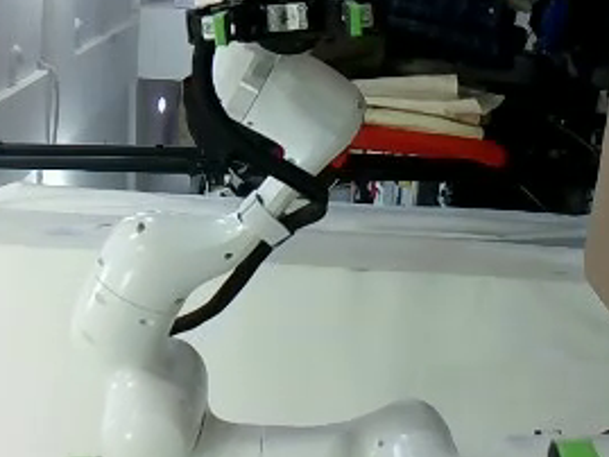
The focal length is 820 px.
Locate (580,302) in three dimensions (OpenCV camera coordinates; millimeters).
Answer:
(647, 172, 1847)

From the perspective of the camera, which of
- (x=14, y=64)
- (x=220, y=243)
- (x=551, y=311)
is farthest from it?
(x=14, y=64)

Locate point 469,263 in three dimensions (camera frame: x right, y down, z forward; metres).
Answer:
(0.384, 0.082, 1.886)

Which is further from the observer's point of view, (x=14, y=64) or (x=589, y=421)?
(x=14, y=64)

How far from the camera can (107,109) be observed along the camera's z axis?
16.693 feet

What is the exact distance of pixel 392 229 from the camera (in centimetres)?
208.7

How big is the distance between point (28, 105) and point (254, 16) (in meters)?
3.317

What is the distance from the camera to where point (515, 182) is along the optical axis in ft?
8.204

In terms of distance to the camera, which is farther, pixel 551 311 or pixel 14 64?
pixel 14 64

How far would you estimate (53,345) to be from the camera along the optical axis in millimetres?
1987

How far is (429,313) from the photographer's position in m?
1.862

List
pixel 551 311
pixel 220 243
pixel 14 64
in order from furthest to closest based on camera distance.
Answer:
pixel 14 64
pixel 551 311
pixel 220 243

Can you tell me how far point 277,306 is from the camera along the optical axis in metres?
1.871

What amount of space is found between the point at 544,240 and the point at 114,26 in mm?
3728

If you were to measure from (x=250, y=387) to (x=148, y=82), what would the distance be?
4.086 metres

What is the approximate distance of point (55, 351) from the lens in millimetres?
1993

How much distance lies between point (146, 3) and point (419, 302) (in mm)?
4299

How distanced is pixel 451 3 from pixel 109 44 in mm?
3610

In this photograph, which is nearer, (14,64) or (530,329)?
(530,329)

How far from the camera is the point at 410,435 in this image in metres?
0.917

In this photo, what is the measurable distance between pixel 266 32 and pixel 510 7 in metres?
1.330

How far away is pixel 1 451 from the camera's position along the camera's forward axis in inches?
82.80

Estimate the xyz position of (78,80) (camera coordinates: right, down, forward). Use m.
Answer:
(-1.271, -0.831, 4.444)
